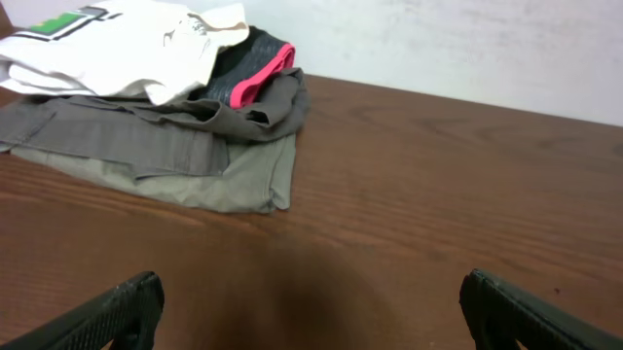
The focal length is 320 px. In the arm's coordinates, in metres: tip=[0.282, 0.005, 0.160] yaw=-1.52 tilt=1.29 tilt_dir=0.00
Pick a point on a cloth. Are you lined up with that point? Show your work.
Cloth: pixel (122, 48)
Going straight down, the gripper lands: below the image
Gap right in the image ≈ -0.179 m
Gap up in the image ≈ 0.258 m
Image right, in the arm's axes = (cos(yaw), sin(yaw)) = (cos(-1.52), sin(-1.52)) = (0.051, -0.999)
Image up, in the arm's axes = (-sin(yaw), cos(yaw)) = (0.999, 0.051)
Move = gap right × image right + gap up × image up = -0.179 × (0.051, -0.999) + 0.258 × (0.999, 0.051) = (0.249, 0.192) m
New position = tip + move = (0.282, 0.005) + (0.249, 0.192) = (0.531, 0.197) m
Length of the move = √(0.249² + 0.192²) = 0.314 m
Lined up (within 0.02 m)? 0.314 ≥ 0.02, so no
